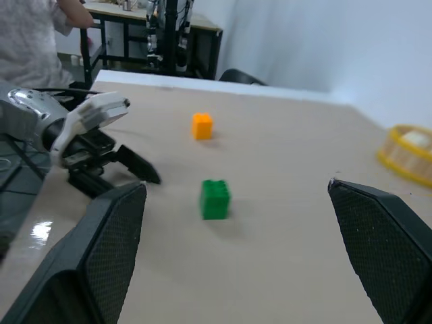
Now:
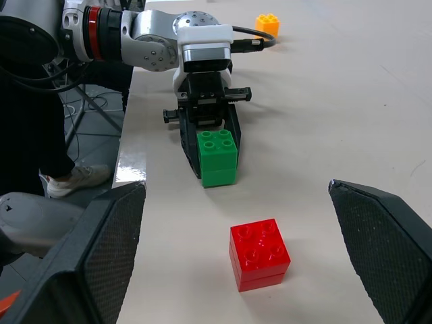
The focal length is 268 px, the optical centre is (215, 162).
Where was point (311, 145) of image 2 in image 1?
[228, 257]
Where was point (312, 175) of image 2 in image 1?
[224, 295]
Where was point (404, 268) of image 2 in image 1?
on the gripper
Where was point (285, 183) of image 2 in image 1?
[193, 305]
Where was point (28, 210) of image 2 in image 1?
out of view
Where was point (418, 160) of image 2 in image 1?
[326, 279]
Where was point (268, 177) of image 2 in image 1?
[178, 297]
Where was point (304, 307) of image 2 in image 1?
out of view
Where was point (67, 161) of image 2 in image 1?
out of view
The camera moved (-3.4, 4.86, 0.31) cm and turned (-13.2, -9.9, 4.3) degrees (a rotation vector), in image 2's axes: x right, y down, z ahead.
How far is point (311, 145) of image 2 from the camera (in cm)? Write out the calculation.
Match in image 1: (228, 257)
Lens distortion: small
With the camera's turn undone = (228, 257) rotated by (13.2, 9.9, -4.3) degrees = (278, 190)
Parallax in y = 190 - 145 = 45 px
Pixels from centre = 190 - 162 = 28 px
Depth = (focal length * move down - pixels from centre * move ahead) / parallax = (268 * 4.86 - 28 * 0.31) / 45 = (1302.48 - 8.68) / 45 = 1293.8 / 45 = 28.8 cm
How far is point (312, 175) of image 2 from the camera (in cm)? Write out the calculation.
Match in image 1: (224, 295)
Lens distortion: small
With the camera's turn undone = (224, 295) rotated by (13.2, 9.9, -4.3) degrees = (276, 224)
Parallax in y = 224 - 175 = 49 px
Pixels from centre = 224 - 162 = 62 px
Depth = (focal length * move down - pixels from centre * move ahead) / parallax = (268 * 4.86 - 62 * 0.31) / 49 = (1302.48 - 19.22) / 49 = 1283.26 / 49 = 26.2 cm
